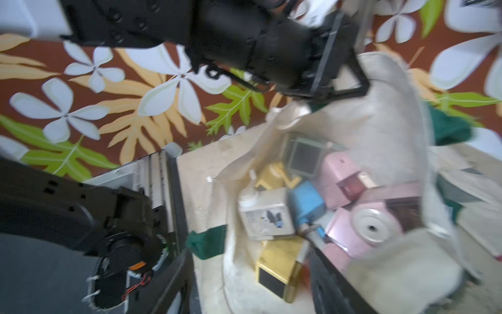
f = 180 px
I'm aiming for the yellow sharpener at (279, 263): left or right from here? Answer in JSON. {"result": "right"}
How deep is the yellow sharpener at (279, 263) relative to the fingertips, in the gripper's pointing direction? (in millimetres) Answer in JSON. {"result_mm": 100}
